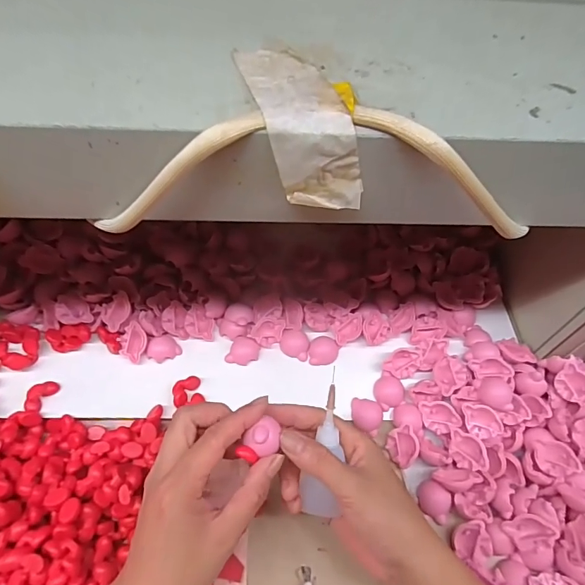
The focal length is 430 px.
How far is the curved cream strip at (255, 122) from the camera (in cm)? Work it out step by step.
Edge pixels: (91, 222), (529, 230)
Real size ~ 22.4 cm
Size in the image = sqrt((529 - 91)**2 + (230 - 222)**2) = 438 px
Depth = focal length * real size / size in the image = 430 * 22.4 / 438 = 22.0 cm
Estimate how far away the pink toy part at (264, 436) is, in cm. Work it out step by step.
Edge pixels: (252, 450), (279, 424)
Real size ~ 2.6 cm
Size in the image = sqrt((279 - 252)**2 + (450 - 424)**2) = 37 px
Depth = focal length * real size / size in the image = 430 * 2.6 / 37 = 30.2 cm
